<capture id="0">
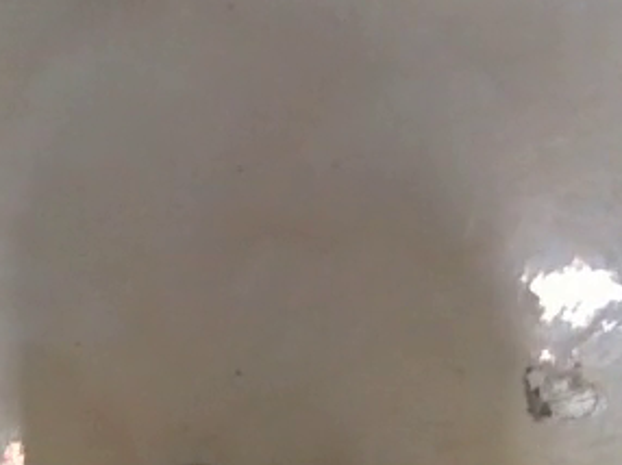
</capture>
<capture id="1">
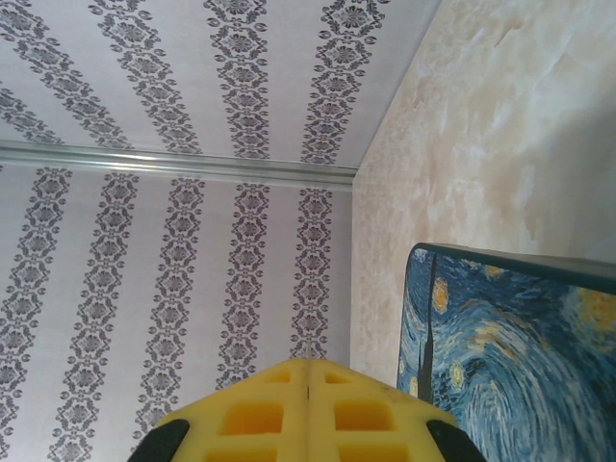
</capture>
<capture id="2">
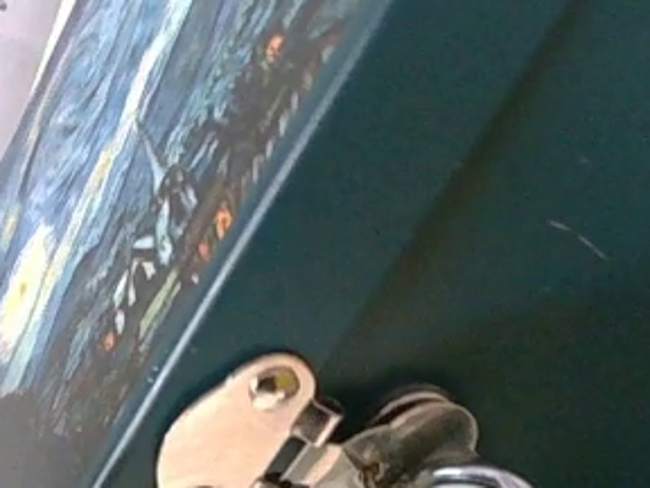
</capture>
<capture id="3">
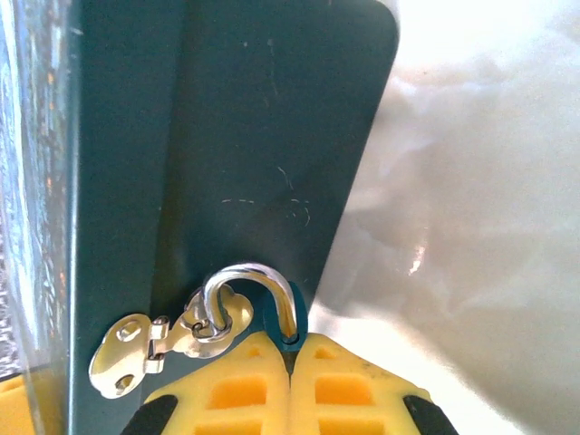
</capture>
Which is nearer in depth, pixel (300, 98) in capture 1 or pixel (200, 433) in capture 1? pixel (200, 433) in capture 1
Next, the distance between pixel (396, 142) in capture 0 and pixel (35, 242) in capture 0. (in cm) 3.6 cm
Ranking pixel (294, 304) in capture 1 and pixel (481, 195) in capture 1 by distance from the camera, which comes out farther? pixel (294, 304) in capture 1
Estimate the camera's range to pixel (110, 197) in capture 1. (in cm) 76.6 cm
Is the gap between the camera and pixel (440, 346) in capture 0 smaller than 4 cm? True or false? false
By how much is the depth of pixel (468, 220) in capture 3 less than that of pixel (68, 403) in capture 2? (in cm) 2.5 cm
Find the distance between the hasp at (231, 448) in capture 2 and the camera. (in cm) 9.0 cm
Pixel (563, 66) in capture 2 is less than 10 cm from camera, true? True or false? true
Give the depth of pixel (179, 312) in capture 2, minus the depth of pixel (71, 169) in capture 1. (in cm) -68.6 cm
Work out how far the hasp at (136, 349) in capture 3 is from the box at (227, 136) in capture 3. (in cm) 5.1 cm
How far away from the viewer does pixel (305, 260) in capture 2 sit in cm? 8.3 cm
